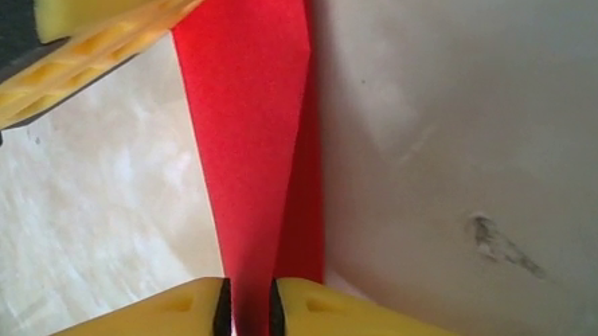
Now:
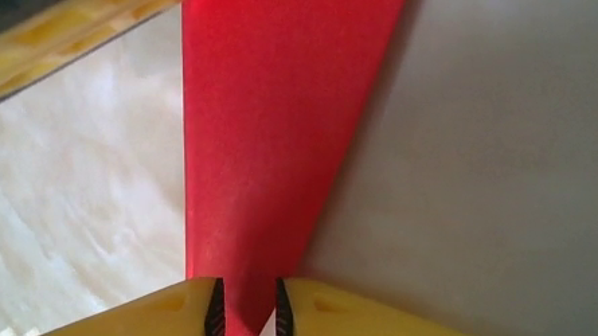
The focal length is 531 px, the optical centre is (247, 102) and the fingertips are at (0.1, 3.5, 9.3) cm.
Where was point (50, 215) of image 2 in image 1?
[97, 268]
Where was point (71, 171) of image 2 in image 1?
[108, 230]
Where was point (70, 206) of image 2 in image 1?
[110, 259]
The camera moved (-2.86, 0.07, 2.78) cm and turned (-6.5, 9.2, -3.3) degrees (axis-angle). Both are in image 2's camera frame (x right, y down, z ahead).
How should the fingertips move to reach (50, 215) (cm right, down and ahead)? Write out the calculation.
Same point in image 1: (97, 268)
Lens distortion: small
Without the rotation = (97, 268) rotated by (6.5, -9.2, 3.3) degrees = (-3, 200)
Disparity in x = -3 - 50 = -53 px
Pixels from centre = -3 - 247 = -250 px
Depth = (focal length * move right - pixels from centre * move ahead) / disparity = (531 * (-2.86) - (-250) * 2.78) / (-53) = (-1518.66 - (-695)) / (-53) = -823.66 / (-53) = 15.5 cm
Right of the camera = (x - centre x) * depth / focal length = (50 - 247) * 15.5 / 531 = -5.8 cm
Down from the camera = (y - centre y) * depth / focal length = (215 - 102) * 15.5 / 531 = 3.3 cm
From the fingertips = (right, down, depth) - fingertips = (-5.8, 3.3, 15.5) - (0.1, 3.5, 9.3) = (-5.9, -0.2, 6.2) cm
Between the fingers? no
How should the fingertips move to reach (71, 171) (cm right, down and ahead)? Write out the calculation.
Same point in image 1: (108, 230)
Lens distortion: small
Without the rotation = (108, 230) rotated by (6.5, -9.2, 3.3) degrees = (10, 162)
Disparity in x = 10 - 71 = -61 px
Pixels from centre = 10 - 247 = -237 px
Depth = (focal length * move right - pixels from centre * move ahead) / disparity = (531 * (-2.86) - (-237) * 2.78) / (-61) = (-1518.66 - (-658.86)) / (-61) = -859.8 / (-61) = 14.1 cm
Right of the camera = (x - centre x) * depth / focal length = (71 - 247) * 14.1 / 531 = -4.7 cm
Down from the camera = (y - centre y) * depth / focal length = (171 - 102) * 14.1 / 531 = 1.8 cm
From the fingertips = (right, down, depth) - fingertips = (-4.7, 1.8, 14.1) - (0.1, 3.5, 9.3) = (-4.8, -1.7, 4.8) cm
Between the fingers? no
